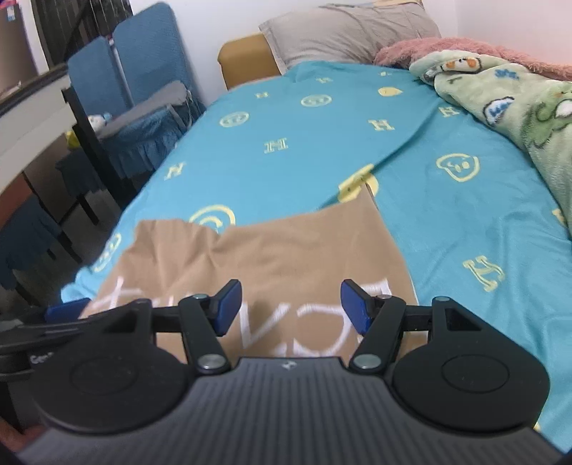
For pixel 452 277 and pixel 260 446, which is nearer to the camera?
pixel 260 446

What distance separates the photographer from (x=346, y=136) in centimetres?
43.2

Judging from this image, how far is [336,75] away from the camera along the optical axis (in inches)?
28.00

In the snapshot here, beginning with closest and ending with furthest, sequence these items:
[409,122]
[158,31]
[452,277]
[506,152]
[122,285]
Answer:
1. [122,285]
2. [452,277]
3. [506,152]
4. [409,122]
5. [158,31]

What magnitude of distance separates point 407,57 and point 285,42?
1.429 feet

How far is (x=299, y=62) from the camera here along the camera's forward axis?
0.80 metres

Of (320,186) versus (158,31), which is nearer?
(320,186)

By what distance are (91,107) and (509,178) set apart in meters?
1.74

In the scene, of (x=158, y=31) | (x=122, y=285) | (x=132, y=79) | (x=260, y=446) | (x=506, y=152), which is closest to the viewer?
(x=260, y=446)

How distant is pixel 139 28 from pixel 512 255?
5.003 feet

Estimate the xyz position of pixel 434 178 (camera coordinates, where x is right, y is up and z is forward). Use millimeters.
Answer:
(201, 63, 330)

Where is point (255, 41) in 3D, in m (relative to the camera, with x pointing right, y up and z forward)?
(-0.145, 0.732, 0.888)

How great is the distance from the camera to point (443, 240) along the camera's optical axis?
0.814 feet

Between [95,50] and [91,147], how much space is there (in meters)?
0.85

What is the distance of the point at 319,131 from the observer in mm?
461

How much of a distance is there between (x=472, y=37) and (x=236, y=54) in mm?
1027

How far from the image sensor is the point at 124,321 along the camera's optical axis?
0.07 metres

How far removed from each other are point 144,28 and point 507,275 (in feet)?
4.95

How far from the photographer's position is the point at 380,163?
14.15 inches

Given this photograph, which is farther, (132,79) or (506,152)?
(132,79)

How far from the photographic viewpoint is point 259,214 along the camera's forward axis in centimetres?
32.3

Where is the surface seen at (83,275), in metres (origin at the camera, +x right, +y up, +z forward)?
(-0.312, -0.078, 0.304)

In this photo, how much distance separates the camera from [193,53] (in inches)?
40.32
